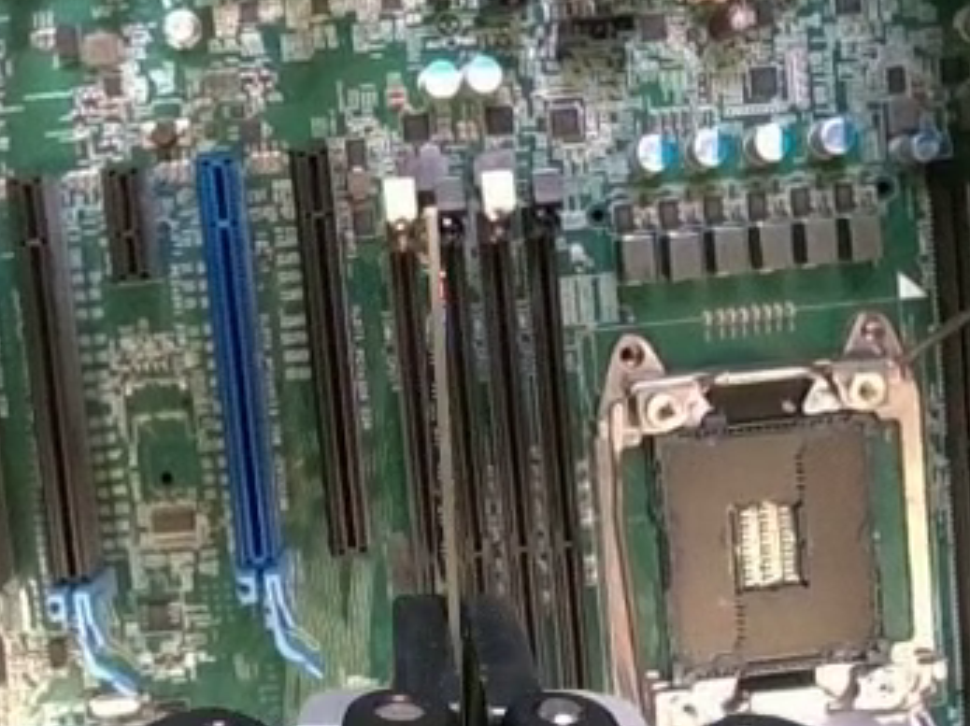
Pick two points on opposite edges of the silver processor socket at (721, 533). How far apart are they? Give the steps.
Real size ≈ 8.0 cm
Endpoints: (598, 545), (930, 515)
Apparent size = √((930 - 598)² + (545 - 515)²) = 333 px
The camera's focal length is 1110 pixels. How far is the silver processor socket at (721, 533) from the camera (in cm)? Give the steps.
Depth = focal length · real size / apparent size = 1110 · 8.0 / 333 = 26.7 cm
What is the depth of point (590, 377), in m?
0.254
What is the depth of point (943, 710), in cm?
26.3
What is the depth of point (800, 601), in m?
0.257
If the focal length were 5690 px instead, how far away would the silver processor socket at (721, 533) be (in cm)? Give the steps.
Depth = focal length · real size / apparent size = 5690 · 8.0 / 333 = 136.7 cm
